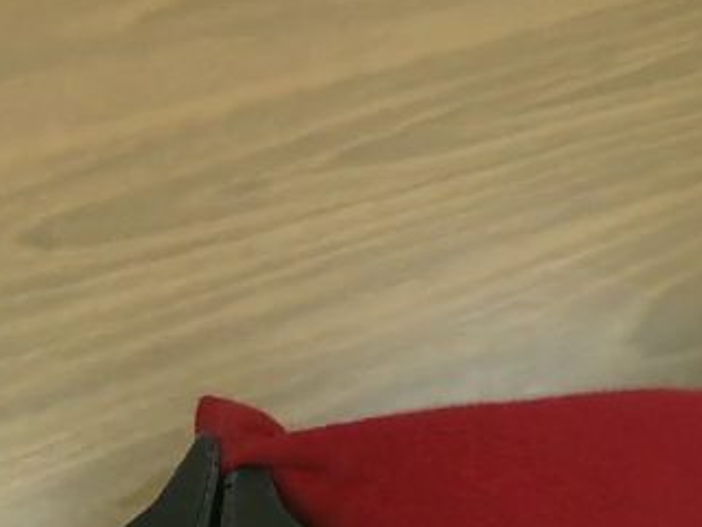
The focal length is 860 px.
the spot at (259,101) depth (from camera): 31.5 cm
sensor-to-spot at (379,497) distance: 18.6 cm
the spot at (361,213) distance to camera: 31.2 cm
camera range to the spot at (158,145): 30.1 cm
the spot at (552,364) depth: 31.3 cm
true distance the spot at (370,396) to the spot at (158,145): 11.5 cm
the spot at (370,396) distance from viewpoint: 29.3 cm
